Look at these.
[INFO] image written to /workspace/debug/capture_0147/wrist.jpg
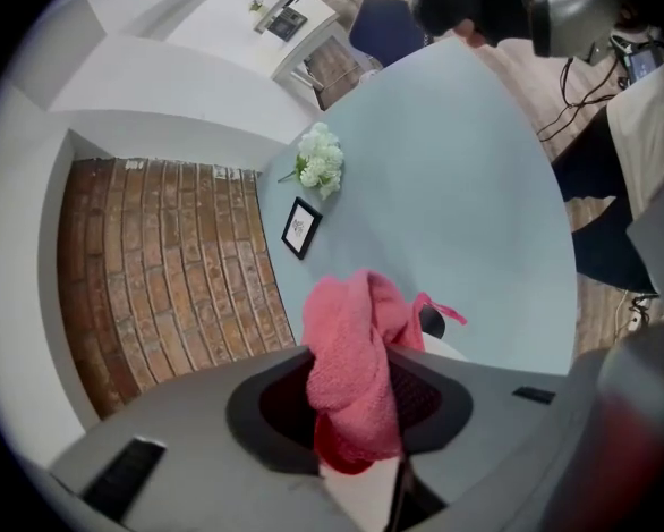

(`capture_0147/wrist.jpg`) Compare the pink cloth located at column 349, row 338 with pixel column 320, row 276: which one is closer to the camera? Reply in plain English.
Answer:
The pink cloth located at column 349, row 338 is in front.
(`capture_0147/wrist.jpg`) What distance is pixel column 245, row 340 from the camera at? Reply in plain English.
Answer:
50.3 cm from the camera.
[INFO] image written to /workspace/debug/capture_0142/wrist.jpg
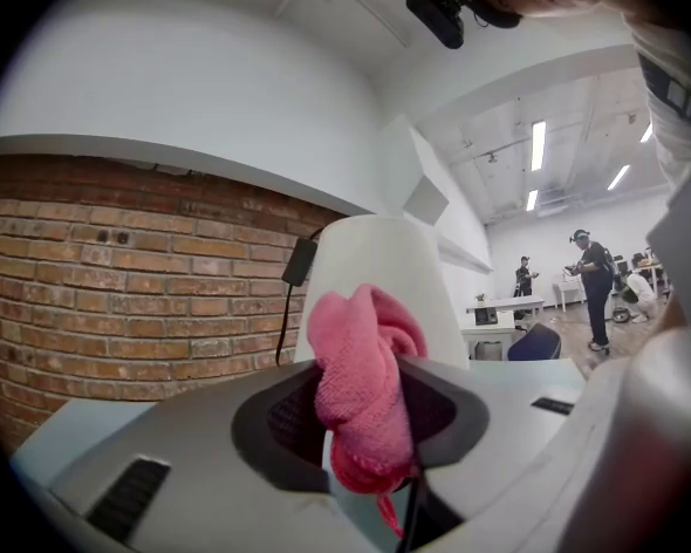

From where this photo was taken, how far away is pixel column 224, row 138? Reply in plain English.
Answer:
37.4 cm or so.
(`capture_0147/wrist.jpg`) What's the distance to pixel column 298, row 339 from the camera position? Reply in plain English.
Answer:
61.5 cm.
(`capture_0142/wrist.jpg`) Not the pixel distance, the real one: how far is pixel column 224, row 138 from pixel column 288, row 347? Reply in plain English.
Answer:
Just about 69.3 cm.
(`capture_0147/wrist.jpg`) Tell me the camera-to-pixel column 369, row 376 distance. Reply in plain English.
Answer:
It's roughly 7.0 cm from the lens.
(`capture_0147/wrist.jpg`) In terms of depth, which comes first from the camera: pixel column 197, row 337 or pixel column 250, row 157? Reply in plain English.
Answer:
Closer: pixel column 197, row 337
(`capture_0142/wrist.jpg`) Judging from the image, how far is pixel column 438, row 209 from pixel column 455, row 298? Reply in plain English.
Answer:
About 119.5 cm apart.
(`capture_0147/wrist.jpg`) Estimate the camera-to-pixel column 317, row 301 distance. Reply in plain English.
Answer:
Its depth is about 9.8 cm.
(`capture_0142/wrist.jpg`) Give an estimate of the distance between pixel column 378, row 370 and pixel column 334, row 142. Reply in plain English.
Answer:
approx 89.2 cm
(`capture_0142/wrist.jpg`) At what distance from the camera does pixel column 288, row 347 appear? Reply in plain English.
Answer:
Somewhere near 57.6 cm.
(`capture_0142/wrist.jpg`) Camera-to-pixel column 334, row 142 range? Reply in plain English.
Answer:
67.9 cm.
